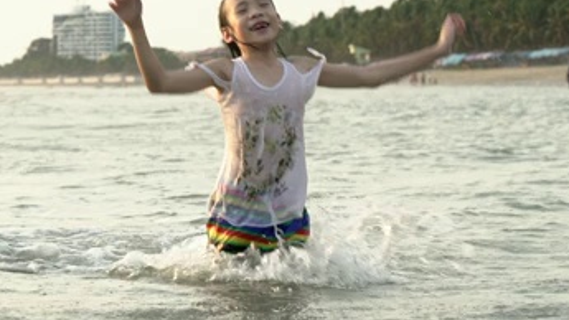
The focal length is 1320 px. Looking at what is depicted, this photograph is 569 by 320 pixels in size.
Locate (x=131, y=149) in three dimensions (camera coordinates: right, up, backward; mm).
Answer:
(-2372, 165, -20316)

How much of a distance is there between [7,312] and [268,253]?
1.37 meters

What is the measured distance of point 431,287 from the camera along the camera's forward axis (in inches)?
249

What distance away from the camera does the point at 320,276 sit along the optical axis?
623 centimetres

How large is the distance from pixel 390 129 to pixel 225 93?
21.2m

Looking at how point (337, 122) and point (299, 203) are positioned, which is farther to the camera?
point (337, 122)

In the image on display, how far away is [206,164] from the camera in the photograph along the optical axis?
16.4 metres

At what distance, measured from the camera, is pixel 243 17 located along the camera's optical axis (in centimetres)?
577

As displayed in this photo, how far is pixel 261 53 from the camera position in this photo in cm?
590

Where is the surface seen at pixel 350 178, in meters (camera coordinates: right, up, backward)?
(0.69, -0.20, -13.78)

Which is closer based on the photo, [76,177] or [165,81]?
[165,81]

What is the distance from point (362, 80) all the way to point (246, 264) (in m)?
1.03

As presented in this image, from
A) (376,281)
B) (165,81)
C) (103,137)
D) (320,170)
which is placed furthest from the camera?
(103,137)

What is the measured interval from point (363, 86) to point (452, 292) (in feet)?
3.40

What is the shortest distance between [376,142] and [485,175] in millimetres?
7791

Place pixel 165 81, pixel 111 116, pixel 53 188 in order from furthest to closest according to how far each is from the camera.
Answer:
pixel 111 116
pixel 53 188
pixel 165 81

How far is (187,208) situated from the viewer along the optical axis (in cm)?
1070

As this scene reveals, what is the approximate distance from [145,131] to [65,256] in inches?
818

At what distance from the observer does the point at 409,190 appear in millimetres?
12071

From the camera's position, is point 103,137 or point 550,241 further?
point 103,137

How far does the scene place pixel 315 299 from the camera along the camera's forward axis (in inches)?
227

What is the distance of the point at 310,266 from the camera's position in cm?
620

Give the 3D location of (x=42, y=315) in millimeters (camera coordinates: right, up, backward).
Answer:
(-961, -617, -5222)
